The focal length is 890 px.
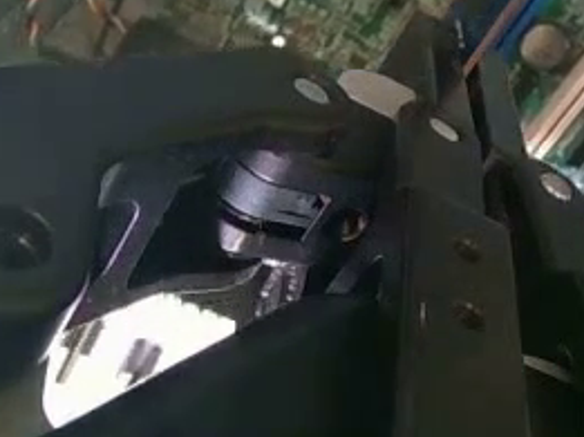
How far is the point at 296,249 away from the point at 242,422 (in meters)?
0.042

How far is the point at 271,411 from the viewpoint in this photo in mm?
76

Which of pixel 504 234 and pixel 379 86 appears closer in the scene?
pixel 504 234

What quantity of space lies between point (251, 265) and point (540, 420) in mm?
43

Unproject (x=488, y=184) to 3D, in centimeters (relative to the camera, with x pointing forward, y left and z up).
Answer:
(12.1, -2.7, 0.5)

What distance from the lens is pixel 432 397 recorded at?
0.235 feet

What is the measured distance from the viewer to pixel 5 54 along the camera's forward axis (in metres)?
0.318

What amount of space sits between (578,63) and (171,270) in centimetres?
30.0

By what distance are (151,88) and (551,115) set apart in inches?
11.87

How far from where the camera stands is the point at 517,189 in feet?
0.386

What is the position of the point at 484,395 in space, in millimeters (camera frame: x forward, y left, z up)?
(74, -16, -15)

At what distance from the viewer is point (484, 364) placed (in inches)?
3.04

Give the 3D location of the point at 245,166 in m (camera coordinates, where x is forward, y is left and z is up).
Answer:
(0.111, 0.006, 0.007)

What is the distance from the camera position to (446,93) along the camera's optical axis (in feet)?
0.436

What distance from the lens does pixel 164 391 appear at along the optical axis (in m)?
0.074

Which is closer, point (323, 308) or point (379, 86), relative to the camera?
point (323, 308)

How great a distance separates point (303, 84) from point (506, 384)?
0.055 metres

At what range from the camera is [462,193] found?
10.8 centimetres

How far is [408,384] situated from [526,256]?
0.136 feet

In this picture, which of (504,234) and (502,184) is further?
(502,184)

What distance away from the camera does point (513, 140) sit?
131 millimetres
